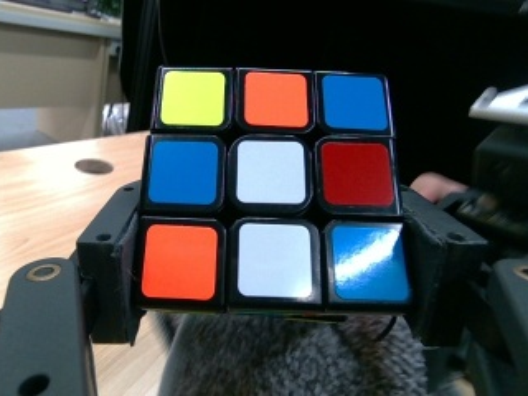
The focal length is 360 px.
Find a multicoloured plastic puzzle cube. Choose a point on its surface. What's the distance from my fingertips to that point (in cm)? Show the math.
Where the fingertips would meet: at (256, 204), depth ≈ 11.2 cm
Multicoloured plastic puzzle cube: at (269, 238), depth ≈ 8.2 cm
Forward = object depth − fingertip depth = 8.2 − 11.2 = -3.0 cm
Right of the fingertips ≈ 0.1 cm
Down from the fingertips ≈ 0.7 cm
Straight-line distance = √(forward² + right² + down²) = √((-3.0)² + 0.1² + 0.7²) = 3.1 cm
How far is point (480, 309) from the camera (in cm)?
6.6
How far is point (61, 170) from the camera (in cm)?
44.2
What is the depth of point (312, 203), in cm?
8.5
